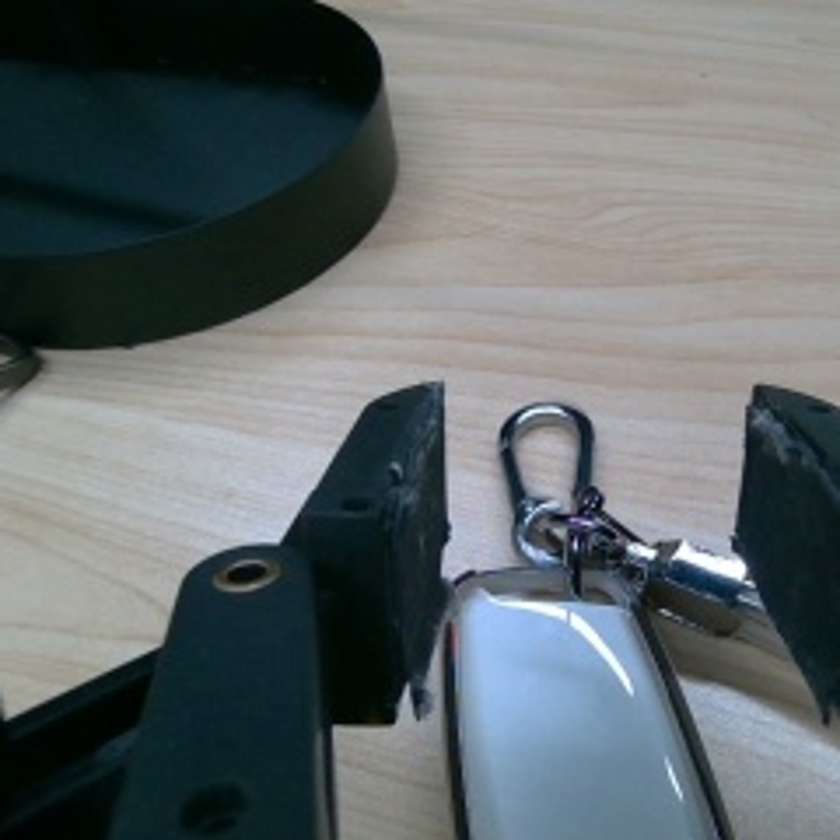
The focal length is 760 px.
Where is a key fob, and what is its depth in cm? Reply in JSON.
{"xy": [575, 743], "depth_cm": 12.1}
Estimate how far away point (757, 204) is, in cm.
23.6
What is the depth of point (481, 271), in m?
0.218
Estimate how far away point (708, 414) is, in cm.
18.1
